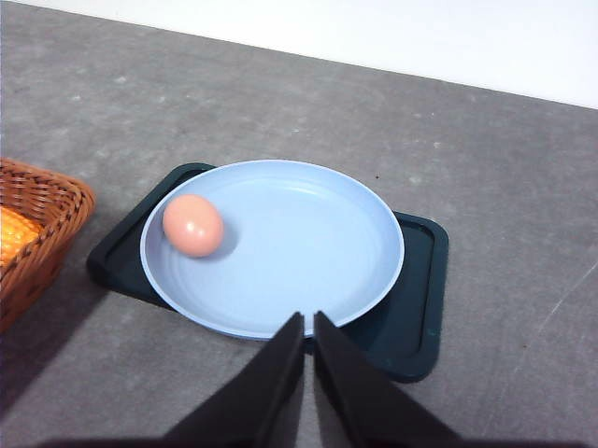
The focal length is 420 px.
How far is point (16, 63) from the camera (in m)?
0.582
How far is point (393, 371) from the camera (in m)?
0.270
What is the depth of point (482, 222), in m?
0.399
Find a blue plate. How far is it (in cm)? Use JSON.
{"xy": [312, 243], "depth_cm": 34.8}
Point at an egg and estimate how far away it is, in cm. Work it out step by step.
Location: (192, 221)
Endpoints: (193, 194), (193, 256)
Span in the image = 256 - 194 = 62 px
Real span: about 4.9 cm
Distance = focal length * real span / span in the image = 420 * 4.9 / 62 = 33.2 cm
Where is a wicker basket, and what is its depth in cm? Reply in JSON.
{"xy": [54, 200], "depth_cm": 30.6}
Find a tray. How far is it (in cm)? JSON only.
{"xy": [397, 335], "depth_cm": 29.4}
